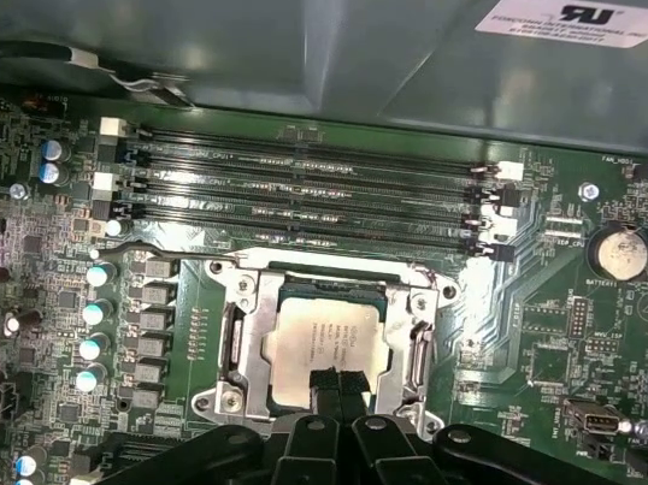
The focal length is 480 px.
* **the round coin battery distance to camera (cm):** 19.0
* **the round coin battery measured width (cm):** 2.4
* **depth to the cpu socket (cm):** 18.8
